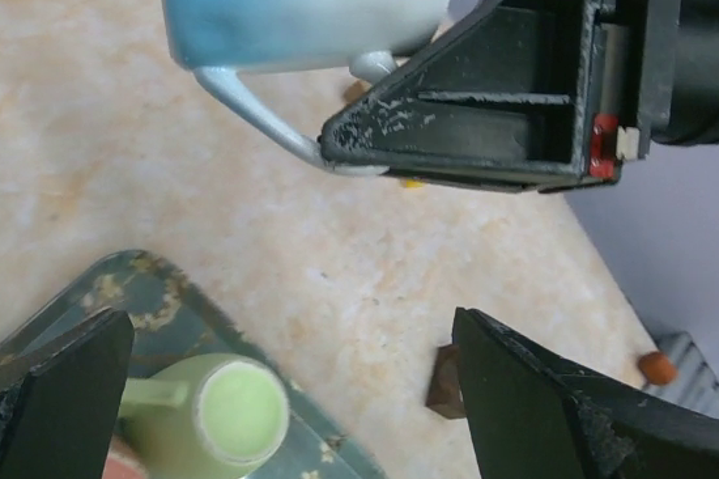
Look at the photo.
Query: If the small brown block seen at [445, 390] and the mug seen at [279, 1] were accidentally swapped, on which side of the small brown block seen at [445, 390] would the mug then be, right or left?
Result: right
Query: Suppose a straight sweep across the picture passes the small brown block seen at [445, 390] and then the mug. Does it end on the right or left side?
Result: left
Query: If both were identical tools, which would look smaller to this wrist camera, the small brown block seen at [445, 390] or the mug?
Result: the small brown block
